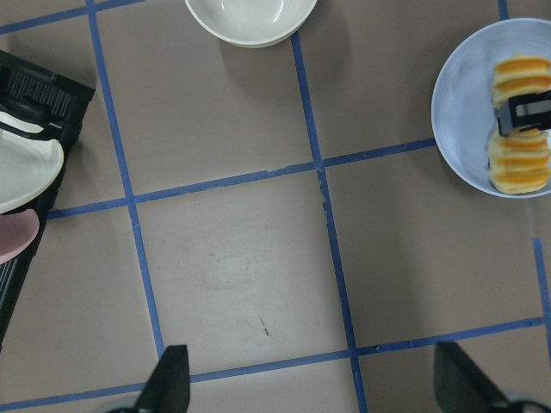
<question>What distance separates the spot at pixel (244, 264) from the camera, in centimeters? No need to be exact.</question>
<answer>about 50 centimeters</answer>
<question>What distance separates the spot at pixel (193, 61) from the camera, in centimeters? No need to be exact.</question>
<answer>about 49 centimeters</answer>
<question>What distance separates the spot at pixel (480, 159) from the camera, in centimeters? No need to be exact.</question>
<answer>about 47 centimeters</answer>
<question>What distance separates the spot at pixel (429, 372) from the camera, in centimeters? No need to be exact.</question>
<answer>about 50 centimeters</answer>
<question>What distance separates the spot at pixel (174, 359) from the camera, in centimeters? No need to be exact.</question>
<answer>about 13 centimeters</answer>
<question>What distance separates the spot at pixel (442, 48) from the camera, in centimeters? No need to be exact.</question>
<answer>about 47 centimeters</answer>
